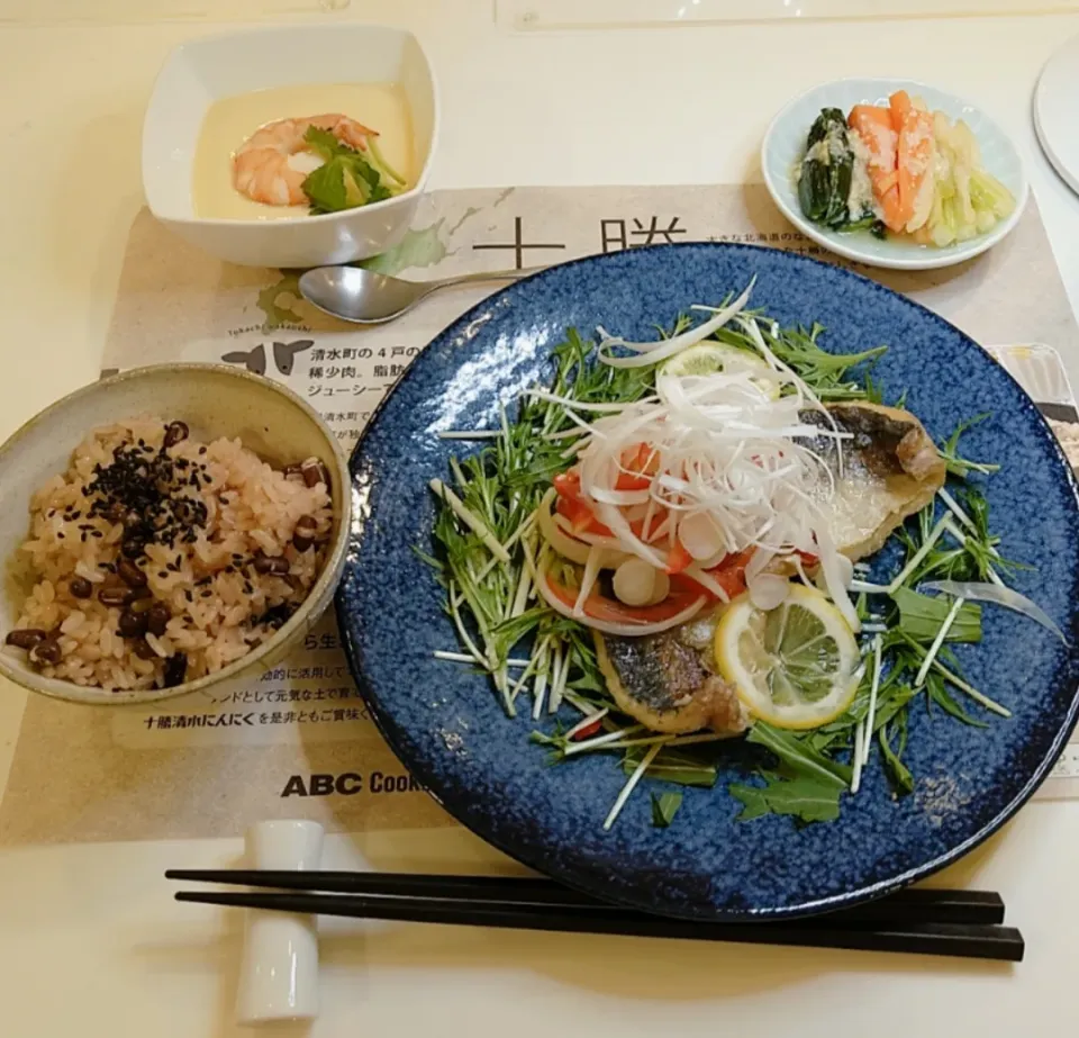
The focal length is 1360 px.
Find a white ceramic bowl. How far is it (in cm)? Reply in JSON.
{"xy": [266, 71], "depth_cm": 47.7}
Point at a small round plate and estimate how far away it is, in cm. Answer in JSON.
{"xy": [862, 241], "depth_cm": 45.5}
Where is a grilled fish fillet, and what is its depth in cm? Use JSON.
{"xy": [859, 531], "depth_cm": 38.0}
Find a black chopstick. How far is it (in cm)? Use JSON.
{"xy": [597, 917], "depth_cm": 33.8}
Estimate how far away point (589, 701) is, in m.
0.366
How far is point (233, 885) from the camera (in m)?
0.352
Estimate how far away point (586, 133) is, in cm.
49.8
